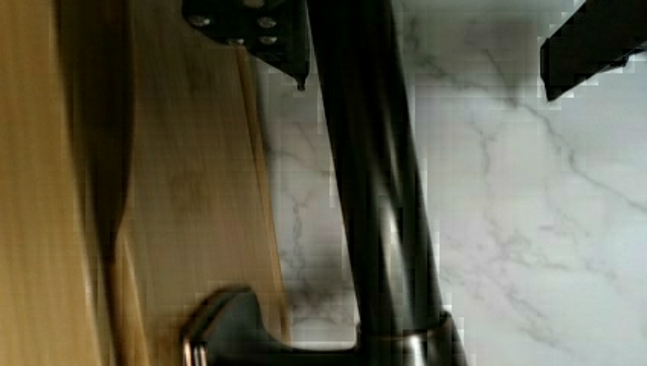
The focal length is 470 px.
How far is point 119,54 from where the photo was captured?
0.102m

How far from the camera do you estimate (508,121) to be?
7.76 inches

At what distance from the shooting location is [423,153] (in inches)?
7.97

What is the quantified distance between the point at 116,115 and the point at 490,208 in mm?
152

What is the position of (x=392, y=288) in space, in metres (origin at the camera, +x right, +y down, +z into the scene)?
(0.015, 0.026, 0.110)

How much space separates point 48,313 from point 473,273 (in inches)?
6.39

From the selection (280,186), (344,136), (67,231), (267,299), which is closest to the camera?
(67,231)

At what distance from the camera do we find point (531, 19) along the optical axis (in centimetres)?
19.5

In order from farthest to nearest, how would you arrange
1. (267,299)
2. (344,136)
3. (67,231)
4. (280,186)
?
1. (280,186)
2. (267,299)
3. (344,136)
4. (67,231)

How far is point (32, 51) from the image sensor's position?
82 millimetres

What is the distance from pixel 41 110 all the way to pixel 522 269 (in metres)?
0.181

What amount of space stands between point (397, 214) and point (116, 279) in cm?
6.1

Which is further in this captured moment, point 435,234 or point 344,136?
point 435,234

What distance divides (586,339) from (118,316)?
0.603ft

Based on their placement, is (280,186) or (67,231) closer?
(67,231)

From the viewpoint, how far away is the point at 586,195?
0.634 feet

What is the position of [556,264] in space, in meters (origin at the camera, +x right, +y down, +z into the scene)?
(0.093, 0.036, 0.195)

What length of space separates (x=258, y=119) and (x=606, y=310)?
0.548ft

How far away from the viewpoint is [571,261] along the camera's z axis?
19.5 centimetres

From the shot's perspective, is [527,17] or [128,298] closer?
[128,298]

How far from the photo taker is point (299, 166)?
0.210 m

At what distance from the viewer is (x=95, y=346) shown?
8.1 centimetres

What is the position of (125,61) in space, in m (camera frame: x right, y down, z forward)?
(-0.045, -0.026, 0.105)
